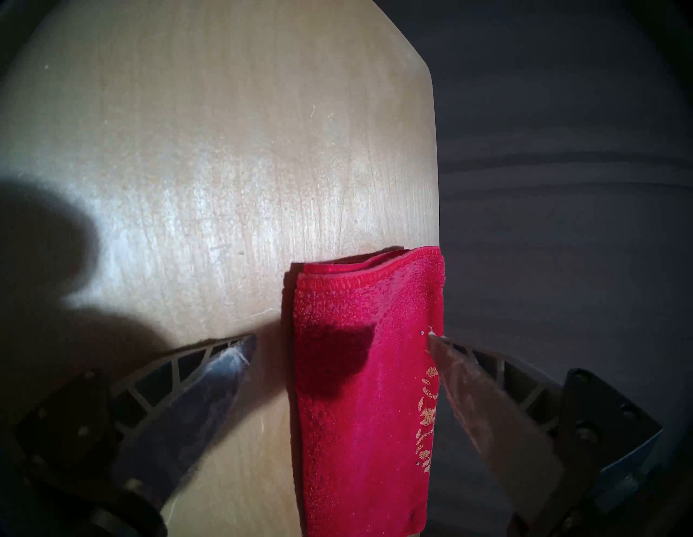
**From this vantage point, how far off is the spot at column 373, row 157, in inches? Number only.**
7.8

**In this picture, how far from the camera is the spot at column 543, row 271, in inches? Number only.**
27.8

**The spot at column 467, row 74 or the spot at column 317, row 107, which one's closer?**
spot at column 317, row 107

